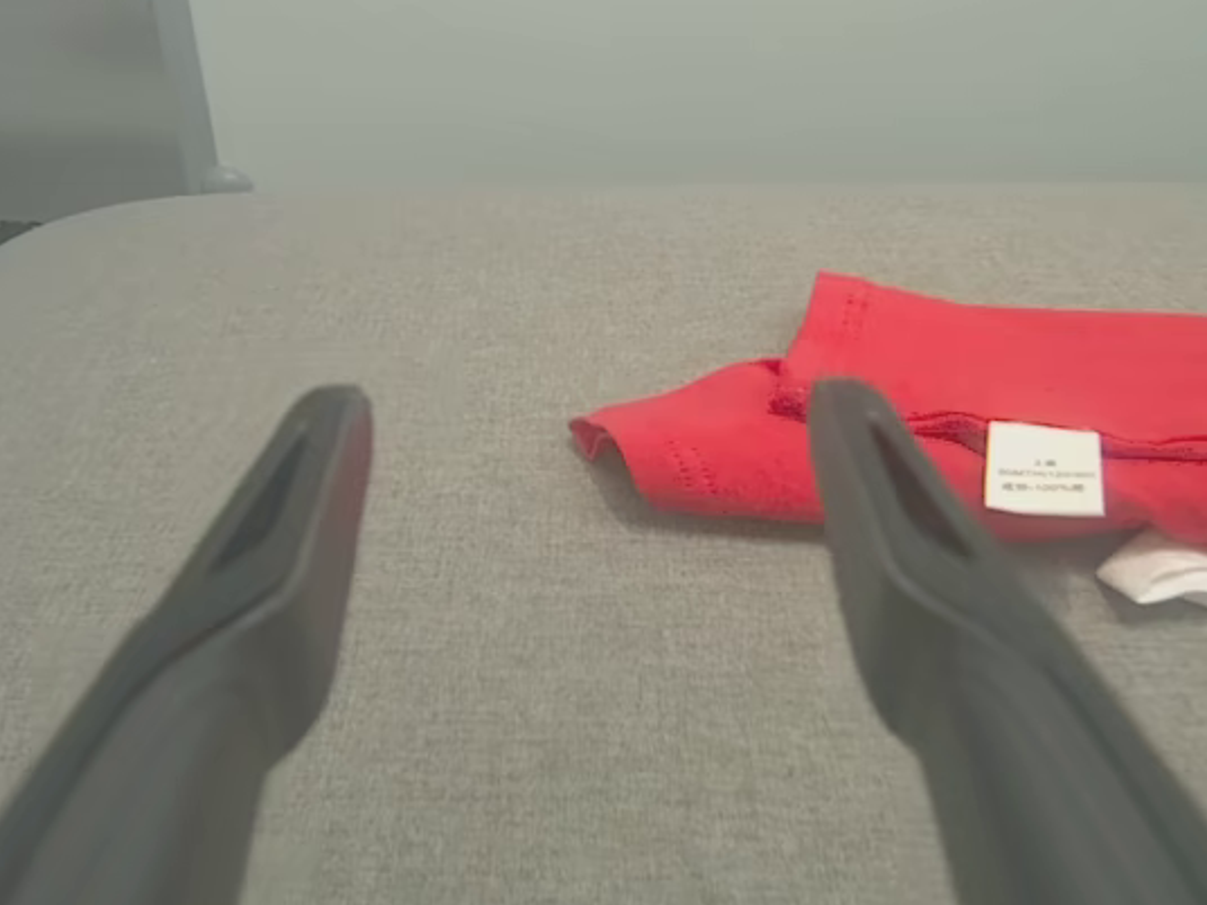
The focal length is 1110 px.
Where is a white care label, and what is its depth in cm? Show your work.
Pixel: (1043, 458)
Edges: (987, 467), (1102, 472)
Apparent size = √((1102 − 987)² + (472 − 467)²) = 115 px
True size ≈ 2.7 cm
Distance = focal length × true size ÷ apparent size = 1110 × 2.7 ÷ 115 = 26.1 cm
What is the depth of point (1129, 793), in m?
0.065
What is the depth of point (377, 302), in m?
0.414
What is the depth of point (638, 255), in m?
0.444
